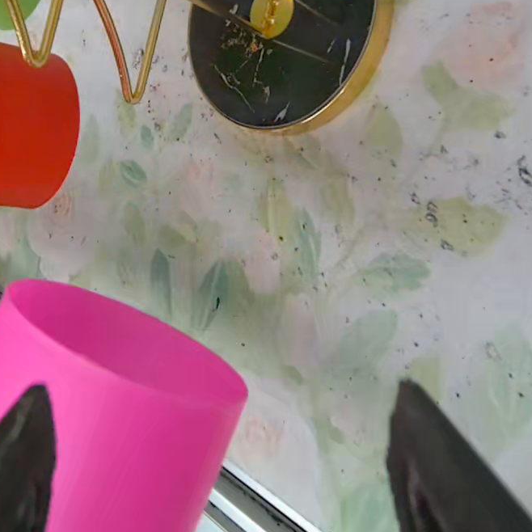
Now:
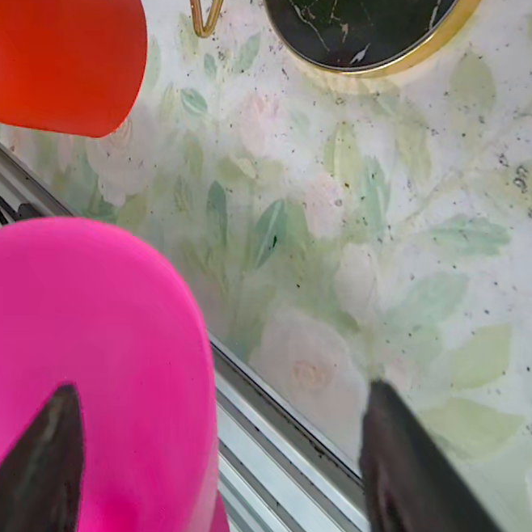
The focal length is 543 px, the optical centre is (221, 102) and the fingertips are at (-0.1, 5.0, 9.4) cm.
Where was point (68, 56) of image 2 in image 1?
[5, 129]
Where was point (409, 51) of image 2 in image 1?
[324, 106]
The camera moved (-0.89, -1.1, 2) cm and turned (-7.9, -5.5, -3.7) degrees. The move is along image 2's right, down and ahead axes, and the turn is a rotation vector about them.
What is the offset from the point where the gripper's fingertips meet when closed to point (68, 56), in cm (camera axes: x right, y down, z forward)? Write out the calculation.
Match in image 1: (5, 129)
Lens distortion: small, but non-square pixels can throw off triangulation
Depth by eye ≈ 24.6 cm
Right of the camera = (x - centre x) * depth / focal length = (68 - 221) * 24.6 / 543 = -6.9 cm
Down from the camera = (y - centre y) * depth / focal length = (56 - 102) * 24.6 / 543 = -2.1 cm
From the fingertips = (right, down, depth) - fingertips = (-6.9, -2.1, 24.6) - (-0.1, 5.0, 9.4) = (-6.8, -7.1, 15.2) cm
Between the fingers? no
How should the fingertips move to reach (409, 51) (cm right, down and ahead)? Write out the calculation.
Match in image 1: (324, 106)
Lens distortion: small
Corrected for the turn = (324, 106) rotated by (7.9, 5.5, 3.7) degrees = (382, 39)
Disparity in x = 382 - 409 = -27 px
Pixels from centre = 382 - 221 = 161 px
Depth = (focal length * move right - pixels from centre * move ahead) / disparity = (543 * (-0.89) - 161 * 2) / (-27) = (-483.27 - 322) / (-27) = -805.27 / (-27) = 29.8 cm
Right of the camera ≈ 10.4 cm
Down from the camera ≈ -2.6 cm
From the fingertips = (right, down, depth) - fingertips = (10.4, -2.6, 29.8) - (-0.1, 5.0, 9.4) = (10.5, -7.6, 20.4) cm
Between the fingers? no
